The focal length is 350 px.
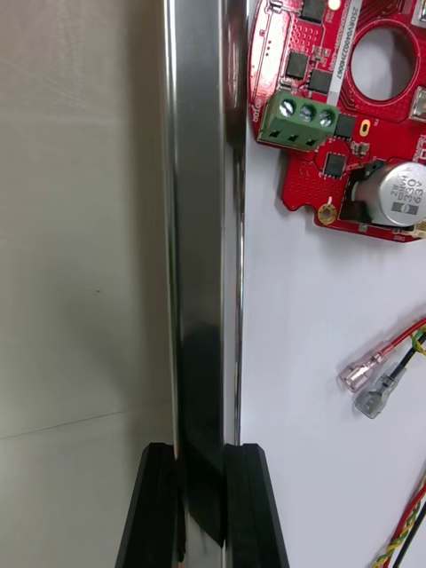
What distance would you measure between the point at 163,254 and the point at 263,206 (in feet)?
0.13

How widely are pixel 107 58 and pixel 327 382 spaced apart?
13.6 cm

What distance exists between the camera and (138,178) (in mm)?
105

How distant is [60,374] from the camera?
0.11 m

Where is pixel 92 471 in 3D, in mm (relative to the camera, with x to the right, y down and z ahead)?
(-40, 67, 124)

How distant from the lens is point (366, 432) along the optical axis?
15.3cm

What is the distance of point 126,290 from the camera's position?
4.40 inches

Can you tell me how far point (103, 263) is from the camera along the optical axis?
0.355ft

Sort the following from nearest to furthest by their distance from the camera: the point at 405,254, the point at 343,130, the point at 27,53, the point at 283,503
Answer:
the point at 27,53 < the point at 343,130 < the point at 405,254 < the point at 283,503

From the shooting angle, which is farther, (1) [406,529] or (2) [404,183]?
(1) [406,529]

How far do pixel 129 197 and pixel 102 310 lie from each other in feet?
0.12

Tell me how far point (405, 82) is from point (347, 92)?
0.02 metres

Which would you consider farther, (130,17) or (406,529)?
(406,529)

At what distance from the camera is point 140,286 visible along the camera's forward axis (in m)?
0.11

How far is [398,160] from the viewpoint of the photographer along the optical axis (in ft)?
0.39

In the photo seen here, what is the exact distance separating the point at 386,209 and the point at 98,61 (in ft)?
0.31

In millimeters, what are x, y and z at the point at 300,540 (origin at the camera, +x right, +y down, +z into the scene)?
(45, 121, 164)

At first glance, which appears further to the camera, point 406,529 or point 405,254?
point 406,529

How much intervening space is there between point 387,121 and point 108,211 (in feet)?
0.31

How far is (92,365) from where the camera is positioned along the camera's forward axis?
115 millimetres

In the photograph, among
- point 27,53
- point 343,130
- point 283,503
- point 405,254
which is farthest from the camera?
point 283,503

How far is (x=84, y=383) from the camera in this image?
0.381 feet

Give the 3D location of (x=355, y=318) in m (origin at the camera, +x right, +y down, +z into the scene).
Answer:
(0.059, 0.014, 0.138)
